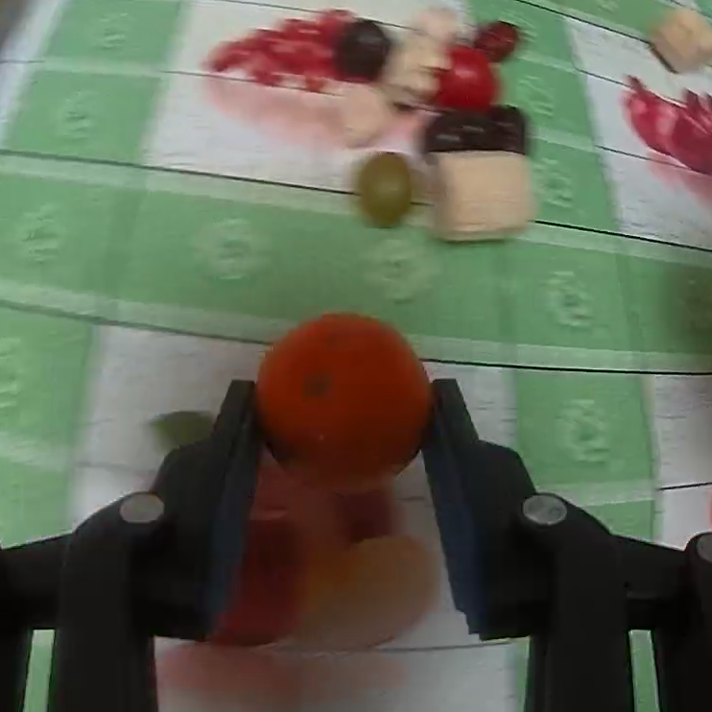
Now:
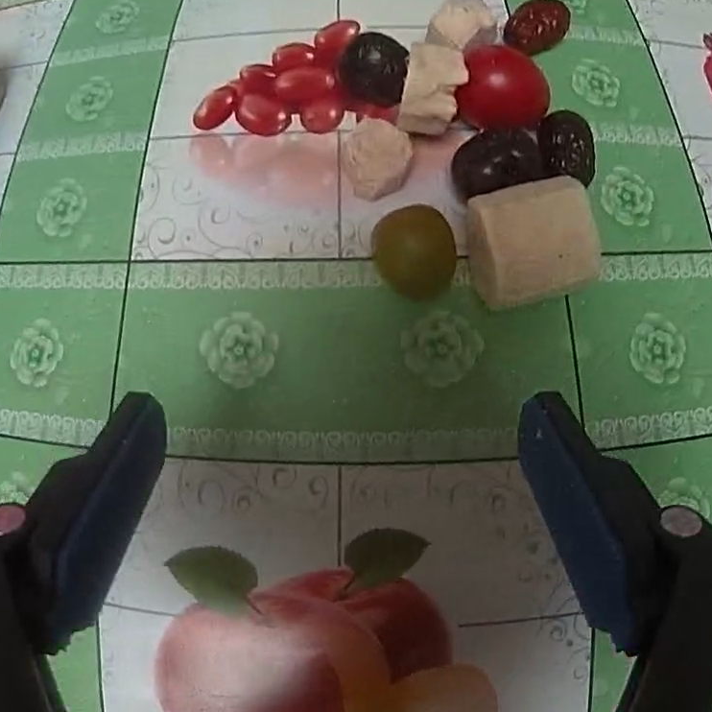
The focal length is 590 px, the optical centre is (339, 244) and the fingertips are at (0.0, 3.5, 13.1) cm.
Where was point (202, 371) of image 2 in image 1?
[195, 263]
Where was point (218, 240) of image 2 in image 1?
[218, 160]
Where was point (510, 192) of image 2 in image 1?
[470, 154]
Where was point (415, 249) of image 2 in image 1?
[388, 184]
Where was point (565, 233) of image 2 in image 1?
[510, 188]
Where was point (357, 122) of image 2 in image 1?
[345, 88]
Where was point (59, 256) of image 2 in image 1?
[69, 154]
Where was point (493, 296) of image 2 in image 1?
[448, 229]
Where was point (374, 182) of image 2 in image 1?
[357, 133]
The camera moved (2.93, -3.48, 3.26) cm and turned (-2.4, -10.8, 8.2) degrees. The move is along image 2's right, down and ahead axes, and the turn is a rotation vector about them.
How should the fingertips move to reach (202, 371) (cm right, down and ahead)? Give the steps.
In image 1: (195, 263)
Lens distortion: small
With the camera's turn undone = (195, 263) rotated by (2.4, 10.8, -8.2) degrees = (311, 250)
Shift in y = 250 - 371 = -121 px
Pixels from centre = 250 - 244 = 6 px
Depth = (focal length * move down - pixels from centre * move ahead) / shift = (590 * (-3.48) - 6 * 3.26) / (-121) = (-2053.2 - 19.56) / (-121) = -2072.76 / (-121) = 17.1 cm
Right of the camera ≈ -4.1 cm
Down from the camera ≈ 3.8 cm
Offset = (right, down, depth) - fingertips = (-4.1, 3.8, 17.1) - (0.0, 3.5, 13.1) = (-4.1, 0.3, 4.0) cm
If I closed now, would that point be between the fingertips? no
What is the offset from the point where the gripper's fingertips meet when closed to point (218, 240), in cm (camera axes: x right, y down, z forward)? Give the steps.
In image 1: (218, 160)
Lens distortion: small
With the camera's turn undone = (218, 160) rotated by (2.4, 10.8, -8.2) degrees = (318, 147)
Shift in x = 318 - 218 = 100 px
Pixels from centre = 318 - 339 = -21 px
Depth = (focal length * move right - pixels from centre * move ahead) / shift = (590 * 2.93 - (-21) * 3.26) / 100 = (1728.7 - (-68.46)) / 100 = 1797.16 / 100 = 18.0 cm
Right of the camera = (x - centre x) * depth / focal length = (218 - 339) * 18.0 / 590 = -3.7 cm
Down from the camera = (y - centre y) * depth / focal length = (240 - 244) * 18.0 / 590 = -0.1 cm
Offset = (right, down, depth) - fingertips = (-3.7, -0.1, 18.0) - (0.0, 3.5, 13.1) = (-3.7, -3.6, 4.9) cm
If I closed now, would that point be between the fingertips? no
